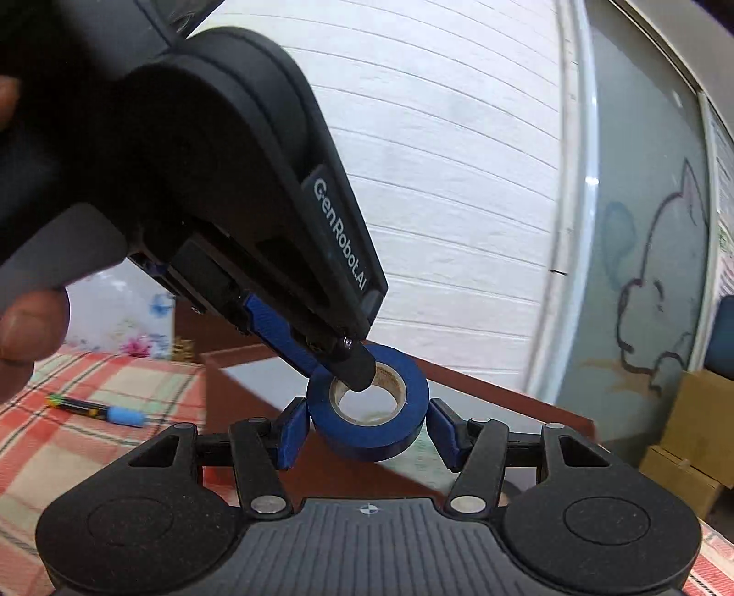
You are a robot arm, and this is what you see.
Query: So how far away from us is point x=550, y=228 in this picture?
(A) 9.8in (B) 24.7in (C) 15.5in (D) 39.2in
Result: B
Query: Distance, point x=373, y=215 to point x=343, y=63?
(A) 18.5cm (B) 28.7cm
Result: B
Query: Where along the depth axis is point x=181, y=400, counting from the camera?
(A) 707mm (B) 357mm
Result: B
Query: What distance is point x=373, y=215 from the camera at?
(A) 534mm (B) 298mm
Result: A
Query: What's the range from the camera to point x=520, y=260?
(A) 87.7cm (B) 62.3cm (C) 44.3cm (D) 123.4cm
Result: B
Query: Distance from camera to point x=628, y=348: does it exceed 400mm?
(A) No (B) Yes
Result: B
